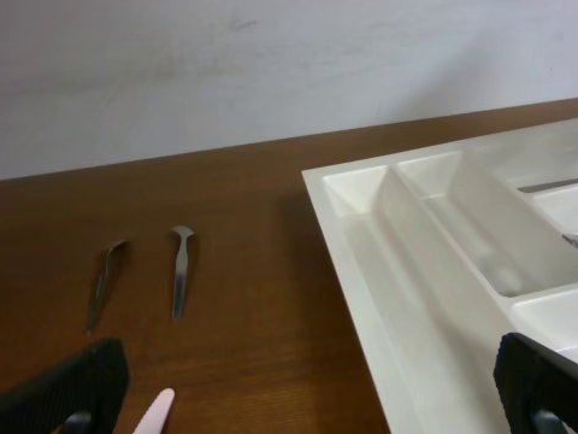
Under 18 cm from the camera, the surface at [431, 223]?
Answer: no
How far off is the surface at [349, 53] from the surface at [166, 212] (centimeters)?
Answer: 33 cm
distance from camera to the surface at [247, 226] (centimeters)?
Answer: 43 cm
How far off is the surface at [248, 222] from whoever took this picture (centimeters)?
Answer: 44 cm
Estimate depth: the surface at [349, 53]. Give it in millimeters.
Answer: 544 mm
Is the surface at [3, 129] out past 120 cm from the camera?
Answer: no
